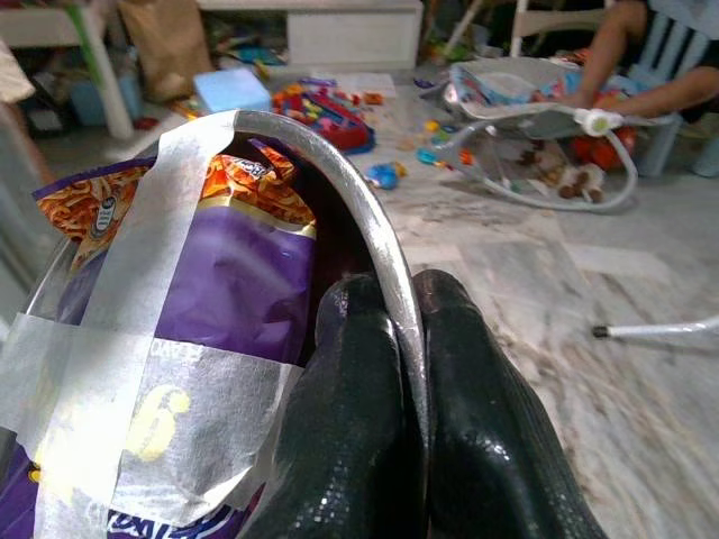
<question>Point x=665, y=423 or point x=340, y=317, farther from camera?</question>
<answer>point x=665, y=423</answer>
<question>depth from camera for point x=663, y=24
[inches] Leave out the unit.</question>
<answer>52.1</answer>
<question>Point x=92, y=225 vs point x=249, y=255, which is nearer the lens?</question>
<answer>point x=249, y=255</answer>
